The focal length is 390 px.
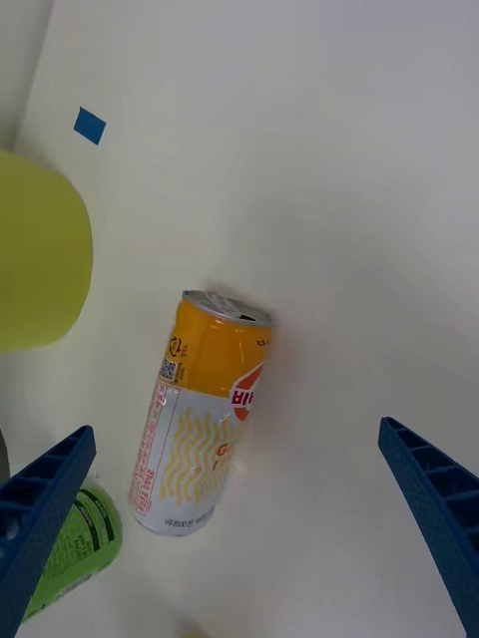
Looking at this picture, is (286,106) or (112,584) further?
(112,584)

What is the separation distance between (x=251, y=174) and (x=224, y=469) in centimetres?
17.2

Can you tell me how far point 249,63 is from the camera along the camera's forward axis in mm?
232

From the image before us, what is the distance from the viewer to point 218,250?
247mm

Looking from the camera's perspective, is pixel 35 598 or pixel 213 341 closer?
pixel 213 341

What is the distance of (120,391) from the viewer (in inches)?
11.72

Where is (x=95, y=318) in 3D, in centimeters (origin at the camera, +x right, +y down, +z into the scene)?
(-11.4, -0.1, 31.1)

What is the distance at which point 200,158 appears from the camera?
0.833 ft

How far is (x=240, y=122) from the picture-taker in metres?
0.237

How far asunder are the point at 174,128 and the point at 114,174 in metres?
0.063

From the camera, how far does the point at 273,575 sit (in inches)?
9.06

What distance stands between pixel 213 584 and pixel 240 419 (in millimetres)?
129

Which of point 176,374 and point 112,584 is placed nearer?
point 176,374

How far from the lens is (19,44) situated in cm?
33.0

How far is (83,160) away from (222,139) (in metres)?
0.137

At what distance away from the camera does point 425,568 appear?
0.186 meters

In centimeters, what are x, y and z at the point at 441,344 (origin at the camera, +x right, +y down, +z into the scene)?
(9.5, 1.1, 18.1)
